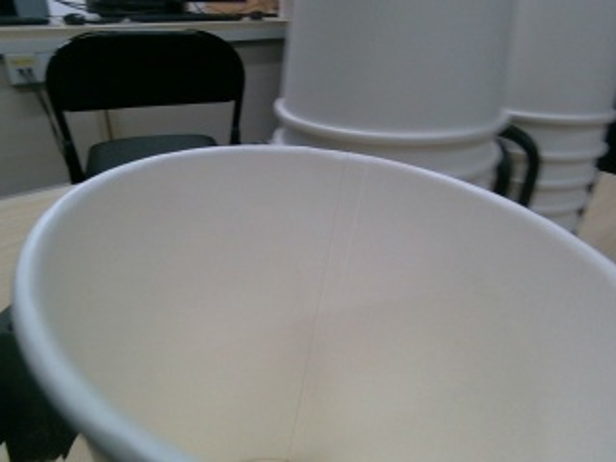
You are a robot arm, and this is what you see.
> whats closer to the camera the spot at pixel [484, 384] or the spot at pixel [539, 52]
Tell me briefly.
The spot at pixel [484, 384] is closer to the camera.
> The spot at pixel [590, 95] is further than the spot at pixel [436, 295] by how much? Tell me briefly.
Just about 0.103 meters.
> Tell me the distance from the viewpoint to the spot at pixel [607, 210]. Tell me briefly.
Estimated at 0.433 meters.
> Find the distance between the spot at pixel [590, 95] and the spot at pixel [484, 384]. Tell me briefly.
roughly 0.172 meters
> Which is farther out, the spot at pixel [449, 172] or the spot at pixel [534, 85]? Tell me briefly.
The spot at pixel [534, 85] is the farther one.
